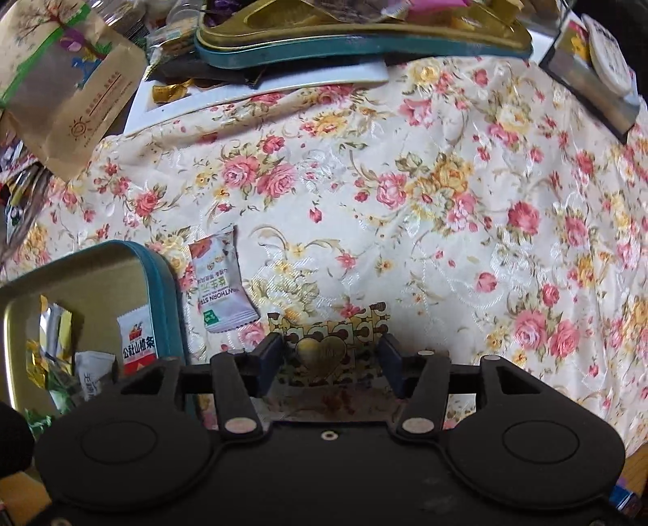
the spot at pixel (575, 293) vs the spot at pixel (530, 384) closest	the spot at pixel (530, 384)
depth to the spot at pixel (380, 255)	17.4 cm
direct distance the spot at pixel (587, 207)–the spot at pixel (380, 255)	17.5 cm
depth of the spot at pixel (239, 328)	17.3 cm
